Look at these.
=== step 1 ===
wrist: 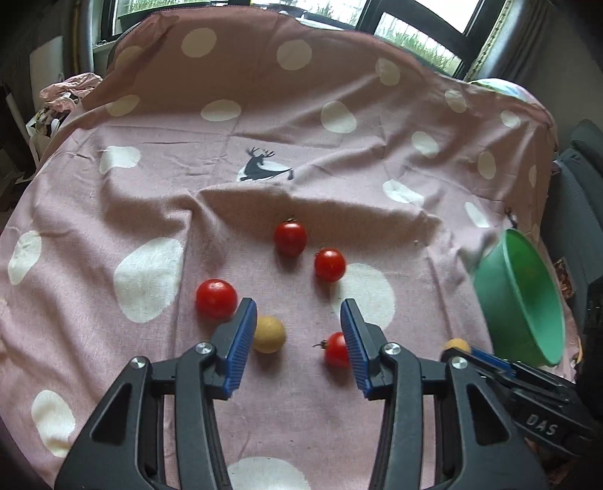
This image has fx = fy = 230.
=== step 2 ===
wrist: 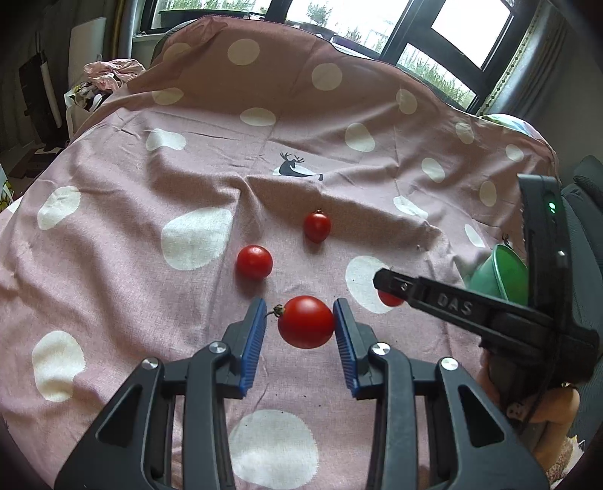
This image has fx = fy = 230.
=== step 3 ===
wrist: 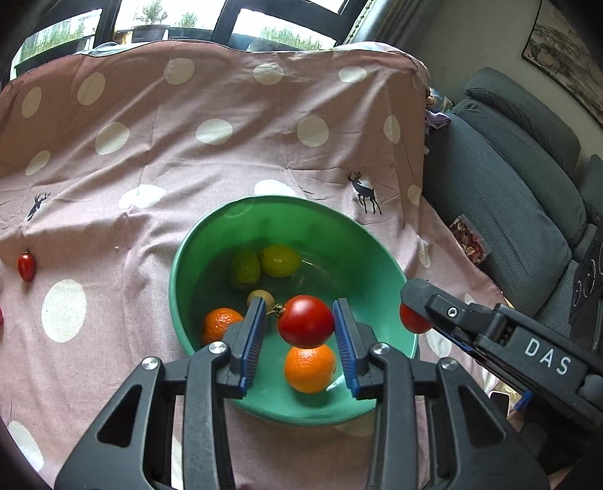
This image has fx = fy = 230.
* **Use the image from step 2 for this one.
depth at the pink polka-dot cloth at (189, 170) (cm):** 21
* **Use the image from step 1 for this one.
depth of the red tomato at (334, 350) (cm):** 15
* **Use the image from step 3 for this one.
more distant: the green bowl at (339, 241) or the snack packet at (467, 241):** snack packet
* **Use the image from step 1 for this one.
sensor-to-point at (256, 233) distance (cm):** 20
